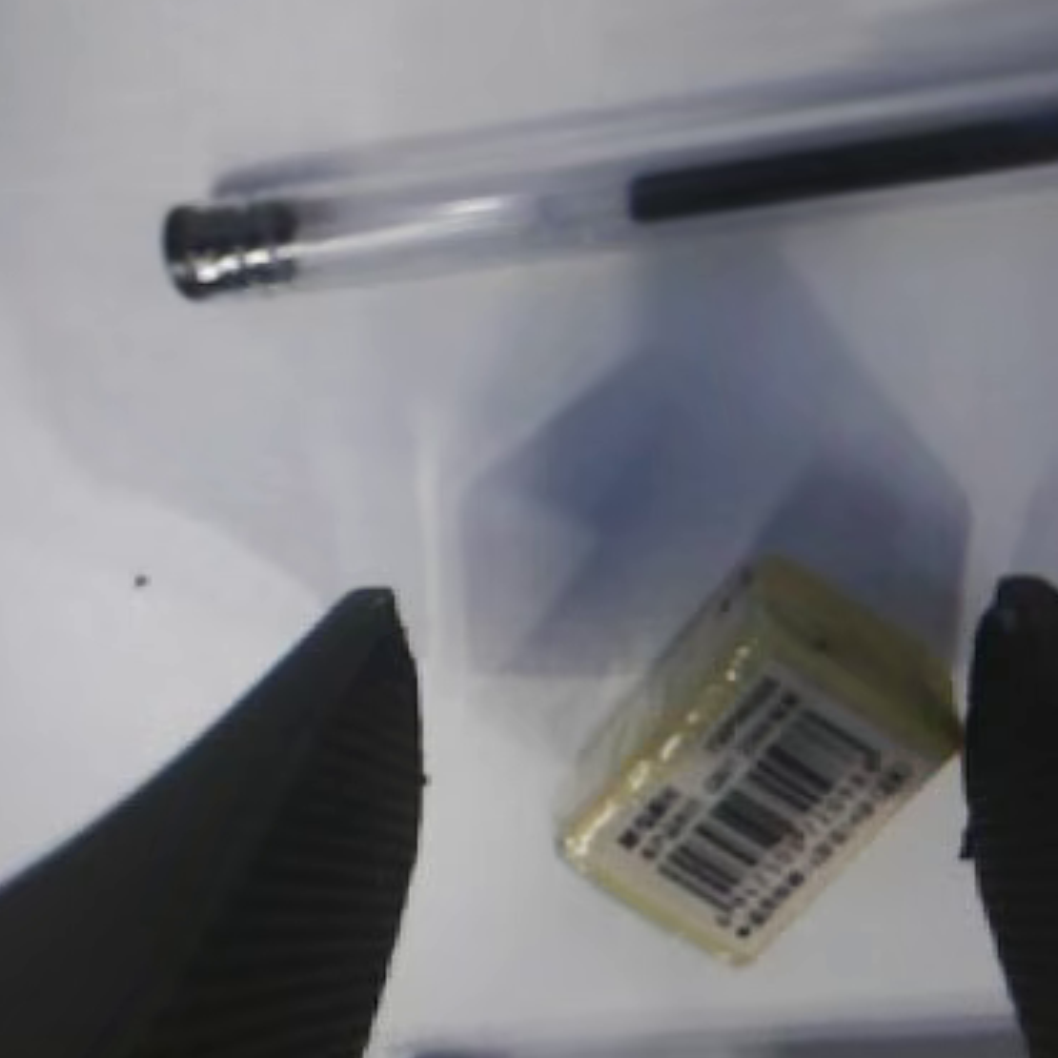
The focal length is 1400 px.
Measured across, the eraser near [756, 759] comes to 2.4 cm.
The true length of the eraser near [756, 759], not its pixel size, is 3.5 cm.
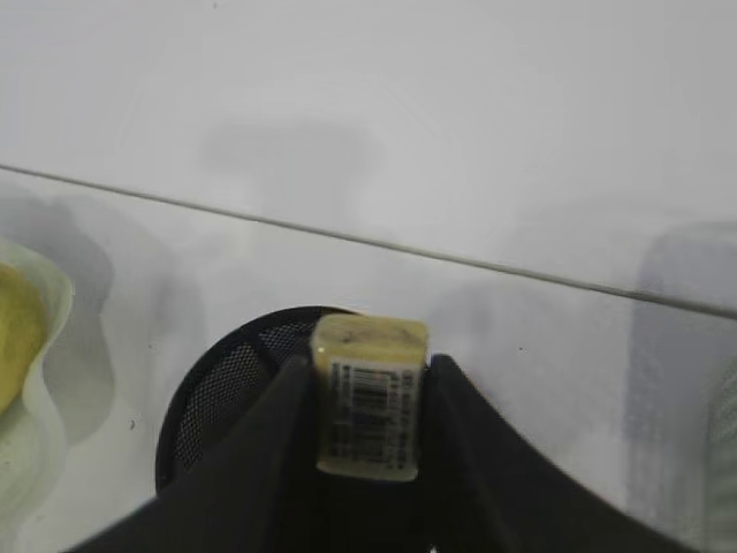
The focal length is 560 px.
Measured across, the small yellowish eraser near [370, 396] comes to 1.9 cm.
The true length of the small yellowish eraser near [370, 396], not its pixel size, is 3.2 cm.
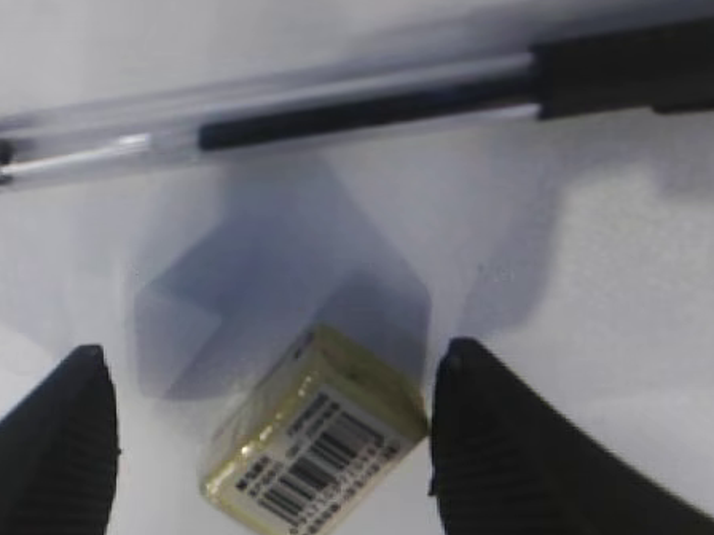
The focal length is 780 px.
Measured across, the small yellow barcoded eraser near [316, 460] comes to 2.4 cm.
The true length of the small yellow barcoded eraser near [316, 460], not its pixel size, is 3.5 cm.
